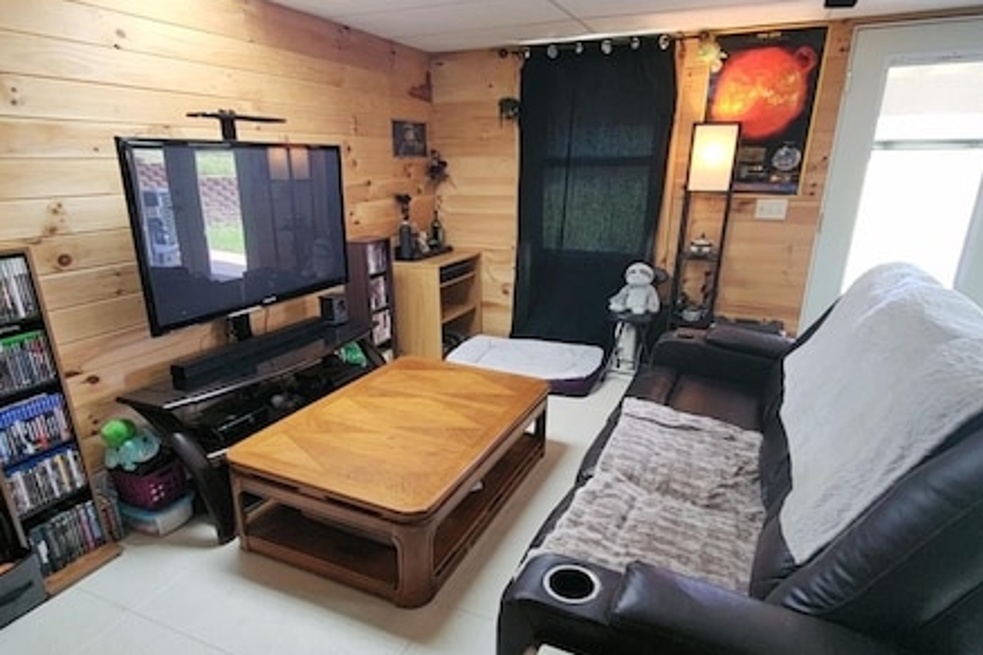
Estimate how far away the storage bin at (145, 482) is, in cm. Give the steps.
Edge pixels: (116, 493), (187, 473)
Real size ≈ 29.3 cm
Size in the image = √((187 - 116)² + (493 - 473)²) = 74 px
Focal length ≈ 570 px
Depth = focal length · real size / size in the image = 570 · 29.3 / 74 = 225.7 cm
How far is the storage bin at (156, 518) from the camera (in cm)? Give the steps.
Edge pixels: (122, 521), (193, 513)
Real size ≈ 28.7 cm
Size in the image = √((193 - 122)² + (521 - 513)²) = 71 px
Depth = focal length · real size / size in the image = 570 · 28.7 / 71 = 230.4 cm
